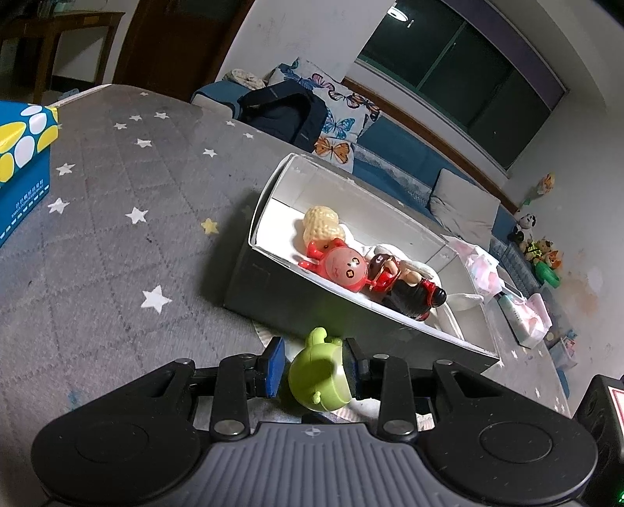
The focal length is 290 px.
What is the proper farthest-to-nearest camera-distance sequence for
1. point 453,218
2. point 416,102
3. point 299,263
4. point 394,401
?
point 416,102, point 453,218, point 299,263, point 394,401

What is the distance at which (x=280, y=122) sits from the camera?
1158mm

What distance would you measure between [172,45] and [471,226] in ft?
8.76

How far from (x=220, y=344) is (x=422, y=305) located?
20.4cm

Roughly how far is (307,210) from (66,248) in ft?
0.85

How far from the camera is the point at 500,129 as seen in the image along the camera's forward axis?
228.3cm

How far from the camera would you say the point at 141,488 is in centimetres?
3.5

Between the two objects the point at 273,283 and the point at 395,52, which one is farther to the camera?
the point at 395,52

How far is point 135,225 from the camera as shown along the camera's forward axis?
232 millimetres

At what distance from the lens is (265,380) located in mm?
105

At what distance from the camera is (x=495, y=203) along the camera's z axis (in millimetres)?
1886

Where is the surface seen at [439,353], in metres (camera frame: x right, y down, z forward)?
(0.116, 0.073, 0.244)

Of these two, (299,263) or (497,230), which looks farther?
(497,230)

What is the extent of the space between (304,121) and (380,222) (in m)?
1.00

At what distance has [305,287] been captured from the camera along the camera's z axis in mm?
198

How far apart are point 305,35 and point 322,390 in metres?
2.04

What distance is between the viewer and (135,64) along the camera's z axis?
1483 mm

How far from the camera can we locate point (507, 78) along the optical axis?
189.7 cm

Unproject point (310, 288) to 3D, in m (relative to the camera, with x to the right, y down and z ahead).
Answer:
(-0.003, 0.009, 0.198)

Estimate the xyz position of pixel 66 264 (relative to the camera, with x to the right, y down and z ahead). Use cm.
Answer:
(-19.9, -0.8, 16.9)

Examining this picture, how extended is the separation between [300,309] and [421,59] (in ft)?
9.19

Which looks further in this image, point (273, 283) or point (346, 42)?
point (346, 42)

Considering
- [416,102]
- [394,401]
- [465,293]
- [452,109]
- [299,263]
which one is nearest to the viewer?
[394,401]
